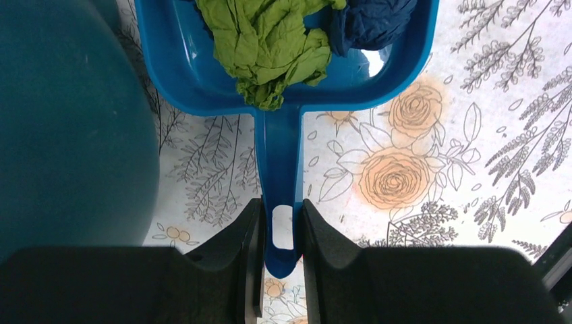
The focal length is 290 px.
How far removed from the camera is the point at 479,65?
5.37 inches

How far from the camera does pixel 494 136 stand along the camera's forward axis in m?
0.150

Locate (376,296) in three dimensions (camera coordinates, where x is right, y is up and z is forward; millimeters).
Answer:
(11, -16, 35)

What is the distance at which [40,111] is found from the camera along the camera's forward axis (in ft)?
0.235

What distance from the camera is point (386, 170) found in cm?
16.4

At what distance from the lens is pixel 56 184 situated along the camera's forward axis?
76 millimetres

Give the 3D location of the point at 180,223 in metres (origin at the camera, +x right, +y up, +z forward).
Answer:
(-0.071, -0.039, 0.192)

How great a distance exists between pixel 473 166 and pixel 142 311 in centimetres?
17.4

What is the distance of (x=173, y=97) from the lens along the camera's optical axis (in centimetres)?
12.1

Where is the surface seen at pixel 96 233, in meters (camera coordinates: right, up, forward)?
(-0.064, -0.023, 0.096)

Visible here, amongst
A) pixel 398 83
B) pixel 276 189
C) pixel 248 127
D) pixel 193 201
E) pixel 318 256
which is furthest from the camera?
pixel 193 201

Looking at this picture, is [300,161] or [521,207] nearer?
[300,161]

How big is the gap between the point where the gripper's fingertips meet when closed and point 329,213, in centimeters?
4.3

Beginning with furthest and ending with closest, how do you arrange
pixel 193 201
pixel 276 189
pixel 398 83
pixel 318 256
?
pixel 193 201, pixel 276 189, pixel 398 83, pixel 318 256

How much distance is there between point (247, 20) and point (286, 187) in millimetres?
69

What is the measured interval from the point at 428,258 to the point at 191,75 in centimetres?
13.2

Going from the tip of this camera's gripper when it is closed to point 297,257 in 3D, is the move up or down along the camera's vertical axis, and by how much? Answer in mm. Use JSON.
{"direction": "down", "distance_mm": 23}

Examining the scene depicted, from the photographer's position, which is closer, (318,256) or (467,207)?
(318,256)

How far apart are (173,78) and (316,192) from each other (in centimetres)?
9.8

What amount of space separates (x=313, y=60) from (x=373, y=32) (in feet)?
0.079

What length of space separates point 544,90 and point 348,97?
0.100m

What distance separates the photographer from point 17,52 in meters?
0.070

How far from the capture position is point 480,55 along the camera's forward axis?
0.134 meters

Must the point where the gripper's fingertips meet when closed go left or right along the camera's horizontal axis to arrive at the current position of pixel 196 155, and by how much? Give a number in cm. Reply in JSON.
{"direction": "left", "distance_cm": 5.1}

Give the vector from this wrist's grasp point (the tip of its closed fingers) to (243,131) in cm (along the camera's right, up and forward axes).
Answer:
(-2.2, 3.7, 1.2)

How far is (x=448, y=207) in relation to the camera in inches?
6.73

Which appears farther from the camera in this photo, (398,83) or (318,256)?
(398,83)
